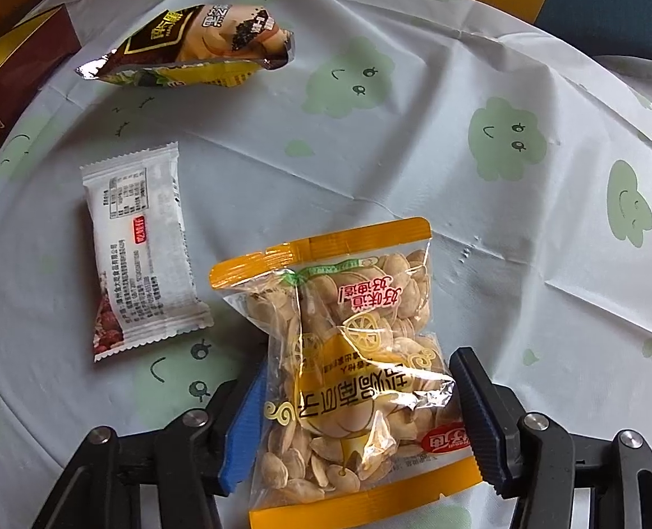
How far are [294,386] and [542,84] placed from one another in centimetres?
23.2

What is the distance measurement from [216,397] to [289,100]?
0.475 ft

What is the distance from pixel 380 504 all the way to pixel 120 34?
1.092 feet

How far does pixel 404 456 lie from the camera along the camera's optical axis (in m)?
0.092

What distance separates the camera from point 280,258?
0.115 meters

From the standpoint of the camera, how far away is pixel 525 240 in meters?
0.137

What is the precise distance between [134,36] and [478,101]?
0.201 meters

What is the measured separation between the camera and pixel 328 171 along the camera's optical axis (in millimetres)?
149

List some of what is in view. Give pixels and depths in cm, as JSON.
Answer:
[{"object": "dark packet", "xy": [194, 50], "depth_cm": 13.7}, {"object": "white packet", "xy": [141, 246], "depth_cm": 12.1}, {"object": "seed bag", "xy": [351, 363], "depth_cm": 9.8}]

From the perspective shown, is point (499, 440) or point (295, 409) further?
point (295, 409)

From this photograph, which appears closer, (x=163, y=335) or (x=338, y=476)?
(x=338, y=476)

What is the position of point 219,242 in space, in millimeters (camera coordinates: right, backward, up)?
(-44, -136, 9)

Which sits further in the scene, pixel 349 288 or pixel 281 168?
pixel 281 168

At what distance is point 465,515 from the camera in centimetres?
9.6

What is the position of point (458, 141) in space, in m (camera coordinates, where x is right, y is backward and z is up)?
(0.066, -0.157, 0.063)

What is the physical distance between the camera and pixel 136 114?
0.535 ft

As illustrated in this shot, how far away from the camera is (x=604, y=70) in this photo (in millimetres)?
200

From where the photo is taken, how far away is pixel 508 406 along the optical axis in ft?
0.252
